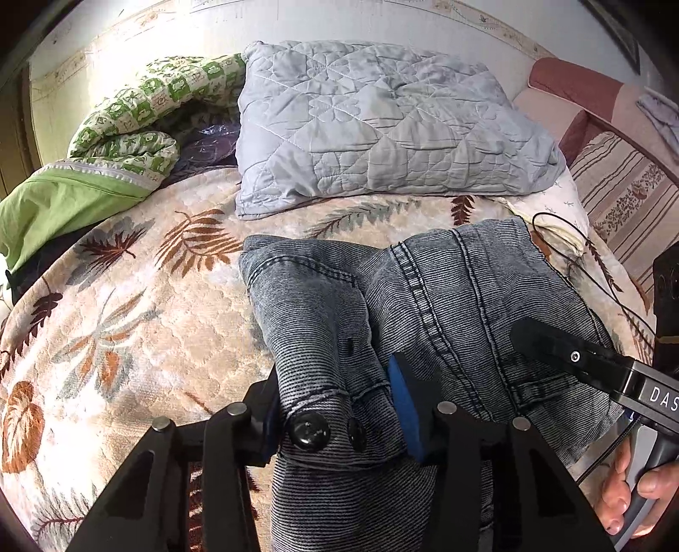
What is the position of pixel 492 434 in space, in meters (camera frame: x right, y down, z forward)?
(0.048, 0.044, 0.062)

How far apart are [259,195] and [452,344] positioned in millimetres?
319

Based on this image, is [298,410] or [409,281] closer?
[298,410]

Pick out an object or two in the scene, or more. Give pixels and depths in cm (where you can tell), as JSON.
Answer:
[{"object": "green patterned quilt", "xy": [140, 128]}, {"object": "grey quilted pillow", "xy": [381, 119], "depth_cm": 31.1}, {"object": "leaf-patterned bed cover", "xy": [127, 305], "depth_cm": 21.9}, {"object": "black cable", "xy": [600, 286]}]

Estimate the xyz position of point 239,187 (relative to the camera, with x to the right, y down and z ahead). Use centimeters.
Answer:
(-16.7, -17.6, 39.2)

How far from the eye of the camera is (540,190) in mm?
375

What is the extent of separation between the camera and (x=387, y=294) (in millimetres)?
150

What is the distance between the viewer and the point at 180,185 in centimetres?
37.0

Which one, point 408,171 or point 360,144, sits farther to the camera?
point 408,171

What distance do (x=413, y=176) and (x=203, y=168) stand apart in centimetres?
38.0

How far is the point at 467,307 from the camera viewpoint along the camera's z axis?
14.1 cm

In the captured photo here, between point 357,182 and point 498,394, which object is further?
point 357,182

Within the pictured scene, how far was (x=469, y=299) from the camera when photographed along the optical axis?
14.3cm

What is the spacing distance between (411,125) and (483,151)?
0.133m

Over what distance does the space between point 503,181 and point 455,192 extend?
0.344ft

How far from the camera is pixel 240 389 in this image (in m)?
0.176

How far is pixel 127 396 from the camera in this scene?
0.146 meters

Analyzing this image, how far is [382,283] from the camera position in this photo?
0.154m
